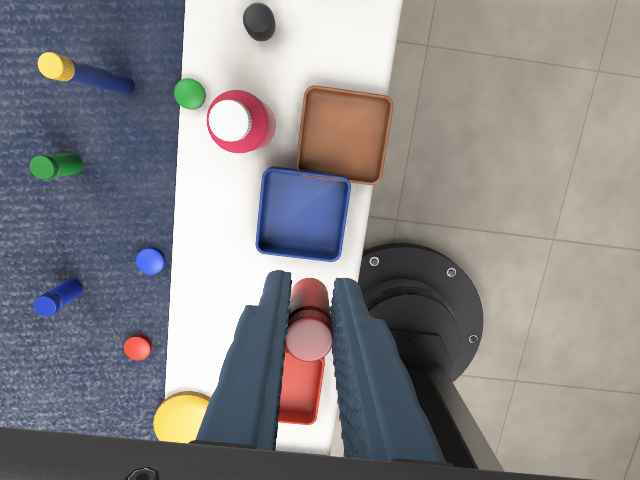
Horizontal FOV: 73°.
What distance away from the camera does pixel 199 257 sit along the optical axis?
1.490ft

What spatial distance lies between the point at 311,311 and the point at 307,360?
0.02m

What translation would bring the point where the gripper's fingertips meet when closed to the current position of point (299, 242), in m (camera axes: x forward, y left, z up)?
(0.244, 0.017, 0.025)

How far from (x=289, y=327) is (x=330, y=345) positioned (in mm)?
19

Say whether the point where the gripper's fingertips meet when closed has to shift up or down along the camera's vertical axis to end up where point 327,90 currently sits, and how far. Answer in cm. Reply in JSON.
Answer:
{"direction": "up", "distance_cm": 16.7}

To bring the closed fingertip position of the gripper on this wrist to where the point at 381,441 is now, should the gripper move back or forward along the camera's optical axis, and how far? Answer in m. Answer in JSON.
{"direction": "back", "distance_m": 0.111}

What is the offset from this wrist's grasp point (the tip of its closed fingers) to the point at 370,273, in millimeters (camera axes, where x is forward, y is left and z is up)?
(969, -142, -64)

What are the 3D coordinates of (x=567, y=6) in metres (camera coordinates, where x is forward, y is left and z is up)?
(1.071, -0.614, 0.580)

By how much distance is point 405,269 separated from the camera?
1.18m

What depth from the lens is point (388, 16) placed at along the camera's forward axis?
404 millimetres

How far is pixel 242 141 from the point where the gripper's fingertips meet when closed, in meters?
0.17

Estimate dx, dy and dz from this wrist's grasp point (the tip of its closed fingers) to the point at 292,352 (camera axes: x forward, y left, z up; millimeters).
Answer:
(-25, 7, -20)

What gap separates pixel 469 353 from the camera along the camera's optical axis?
1.24 m

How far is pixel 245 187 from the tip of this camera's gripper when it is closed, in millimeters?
255

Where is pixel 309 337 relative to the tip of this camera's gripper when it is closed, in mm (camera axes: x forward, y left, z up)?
(-27, 0, -13)

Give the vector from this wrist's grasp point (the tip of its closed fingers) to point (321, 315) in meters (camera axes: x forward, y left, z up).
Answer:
(-0.024, -0.005, -0.004)

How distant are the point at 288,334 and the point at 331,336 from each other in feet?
0.06

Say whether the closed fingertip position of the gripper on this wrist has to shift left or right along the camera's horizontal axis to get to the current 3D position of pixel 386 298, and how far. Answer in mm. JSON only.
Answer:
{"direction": "right", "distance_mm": 174}

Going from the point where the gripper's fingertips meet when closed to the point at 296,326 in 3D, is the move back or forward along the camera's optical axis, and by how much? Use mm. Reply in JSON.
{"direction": "back", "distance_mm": 28}

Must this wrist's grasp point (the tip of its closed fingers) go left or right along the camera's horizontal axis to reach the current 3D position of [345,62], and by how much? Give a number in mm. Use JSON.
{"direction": "right", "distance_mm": 29}
